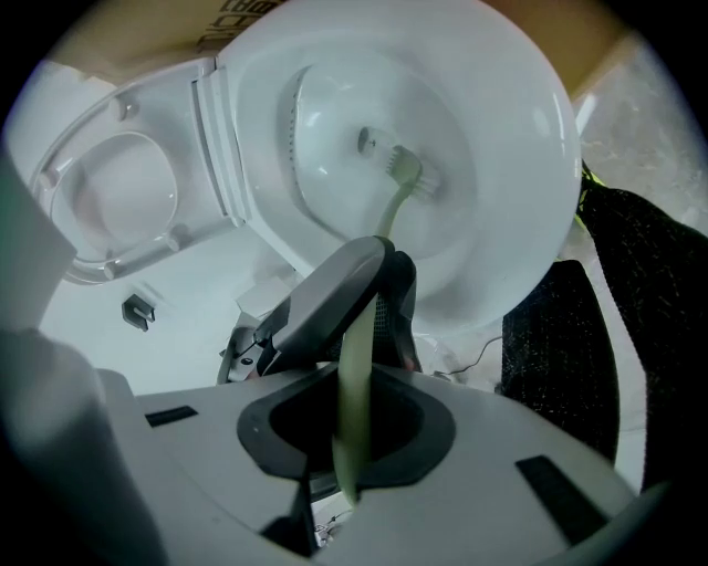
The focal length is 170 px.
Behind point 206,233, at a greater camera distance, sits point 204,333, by 744 mm.
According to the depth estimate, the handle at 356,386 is 85 mm from the camera.
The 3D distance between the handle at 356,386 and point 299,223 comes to 320 mm.
